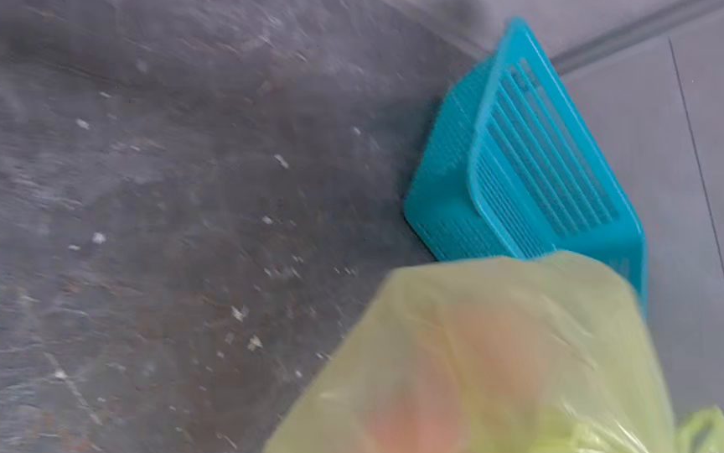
Q: Which one is more distant from the lens: the teal basket located at x=537, y=177 or the spot at pixel x=165, y=181?
A: the teal basket located at x=537, y=177
Q: Work out whether the spot at pixel x=7, y=116 or the spot at pixel x=281, y=288 is the more distant one.
A: the spot at pixel x=281, y=288
Q: Compare the spot at pixel x=224, y=28 with the spot at pixel x=366, y=188: which one is closer to the camera?
A: the spot at pixel x=224, y=28
Q: Hey, which is nearer the camera, the spot at pixel x=445, y=167 or the spot at pixel x=235, y=370?
A: the spot at pixel x=235, y=370
